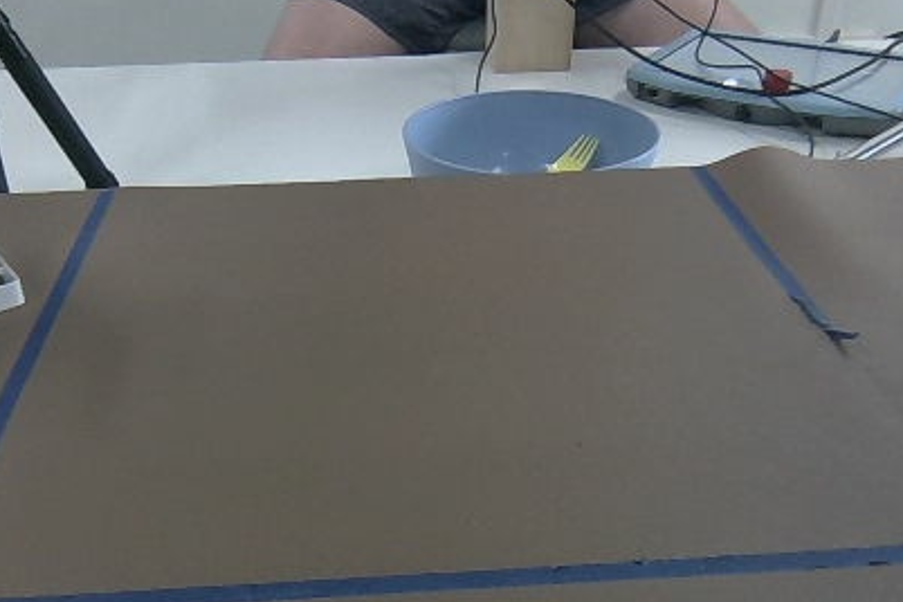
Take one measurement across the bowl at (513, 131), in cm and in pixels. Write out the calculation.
True span ≈ 19.7 cm
Edges: (403, 135), (656, 128)
Apparent span = √((656 - 403)² + (135 - 128)²) = 253 px
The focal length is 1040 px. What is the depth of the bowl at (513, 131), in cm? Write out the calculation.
Distance from the camera = focal length · true span / apparent span = 1040 · 19.7 / 253 = 81.0 cm
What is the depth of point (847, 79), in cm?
110.6
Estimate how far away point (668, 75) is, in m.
1.133
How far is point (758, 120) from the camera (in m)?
1.072
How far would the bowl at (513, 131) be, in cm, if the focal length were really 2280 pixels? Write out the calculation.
Distance from the camera = focal length · true span / apparent span = 2280 · 19.7 / 253 = 177.5 cm
